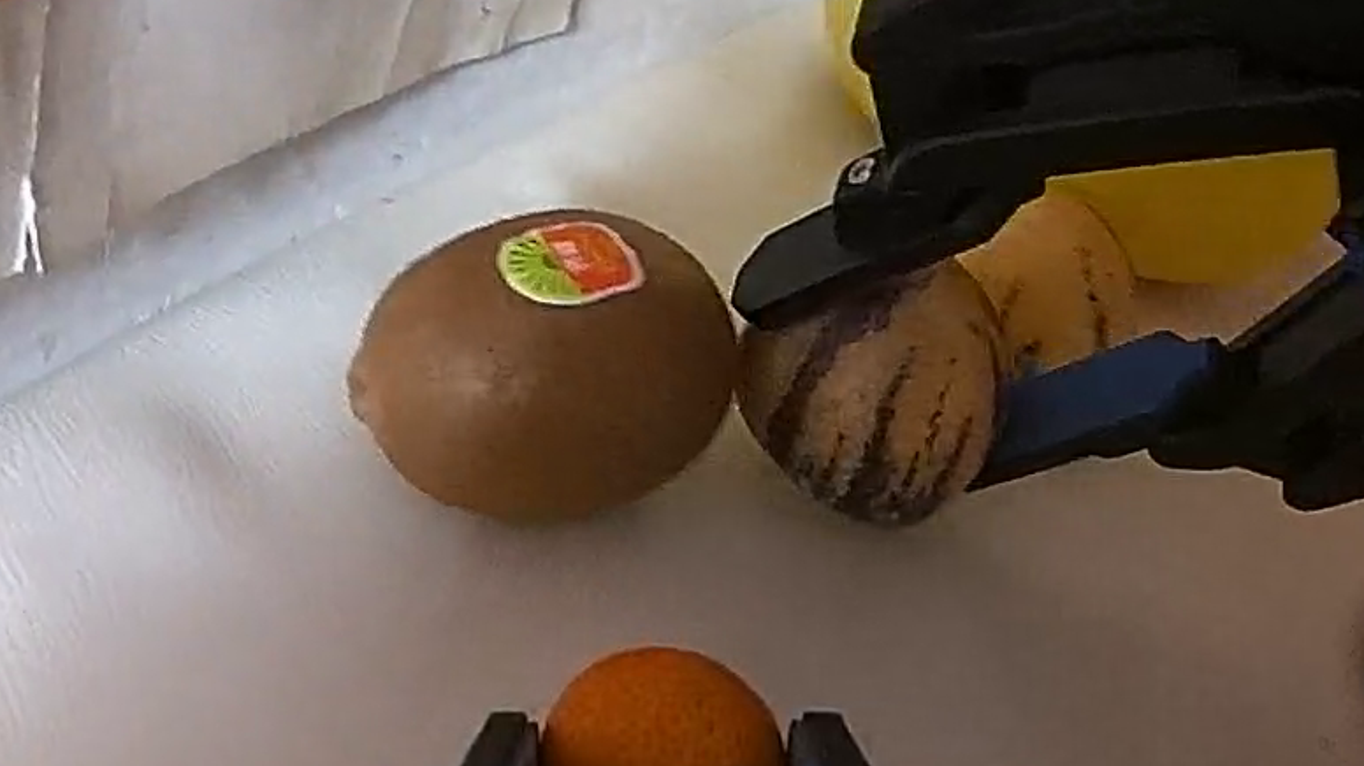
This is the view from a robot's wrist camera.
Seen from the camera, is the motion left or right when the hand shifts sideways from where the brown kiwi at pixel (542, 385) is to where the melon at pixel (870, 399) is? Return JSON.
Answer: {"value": "right"}
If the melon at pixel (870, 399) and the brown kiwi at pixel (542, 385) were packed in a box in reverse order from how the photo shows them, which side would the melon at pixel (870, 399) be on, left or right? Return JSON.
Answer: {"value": "left"}
